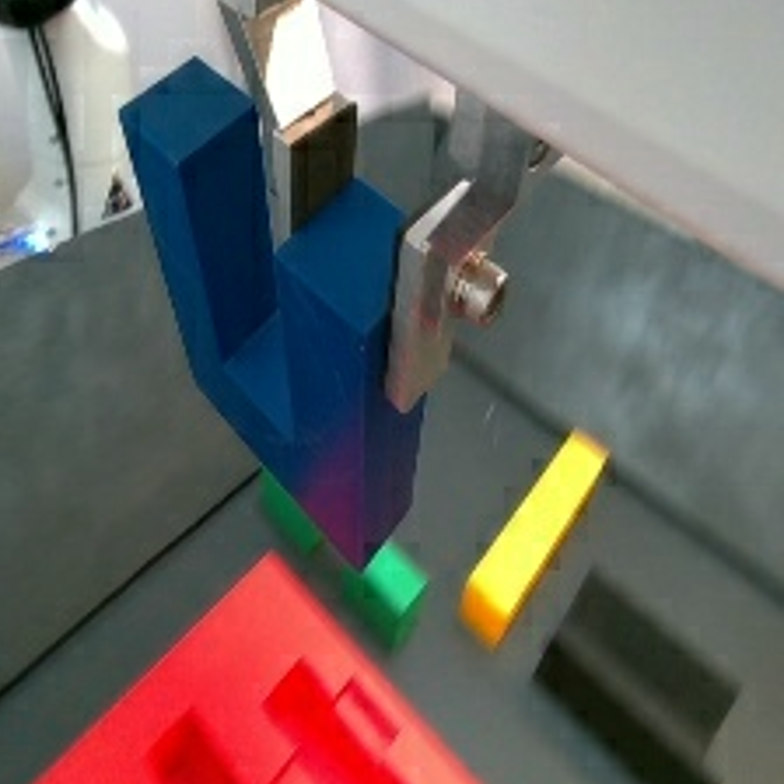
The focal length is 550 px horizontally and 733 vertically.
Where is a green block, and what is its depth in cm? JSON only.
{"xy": [386, 593], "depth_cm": 41.8}
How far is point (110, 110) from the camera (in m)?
0.53
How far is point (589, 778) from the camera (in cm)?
39.6
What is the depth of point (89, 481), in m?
0.43
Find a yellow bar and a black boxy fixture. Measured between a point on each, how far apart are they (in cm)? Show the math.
Yellow bar: pixel (526, 544), depth ≈ 46.7 cm
Black boxy fixture: pixel (631, 652), depth ≈ 44.0 cm
Difference across the image ≈ 9.9 cm
Depth difference = 46.7 - 44.0 = 2.7 cm
Distance = √(difference across the image² + depth difference²) = √(9.9² + 2.7²) = 10.3 cm
